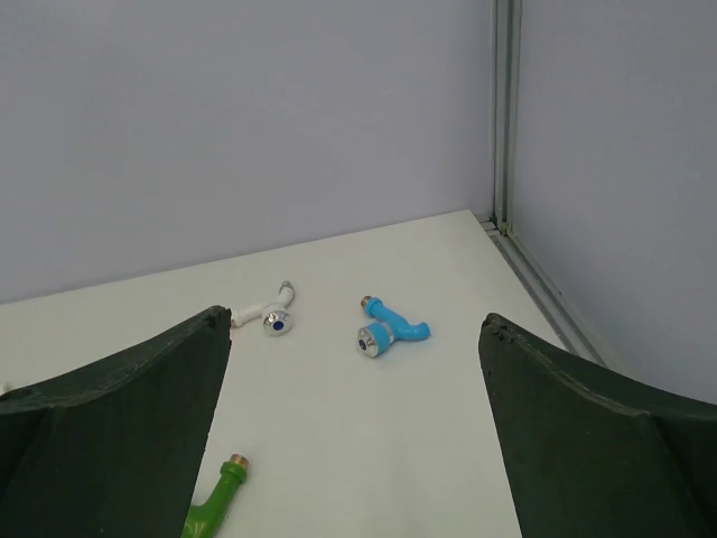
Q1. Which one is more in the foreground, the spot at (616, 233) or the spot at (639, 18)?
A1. the spot at (639, 18)

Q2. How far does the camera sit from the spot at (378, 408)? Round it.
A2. 49 centimeters

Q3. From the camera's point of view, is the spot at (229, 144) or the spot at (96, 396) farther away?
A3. the spot at (229, 144)

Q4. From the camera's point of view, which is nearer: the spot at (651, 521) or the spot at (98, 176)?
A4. the spot at (651, 521)

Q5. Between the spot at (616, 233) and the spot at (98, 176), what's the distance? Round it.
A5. 74 centimeters

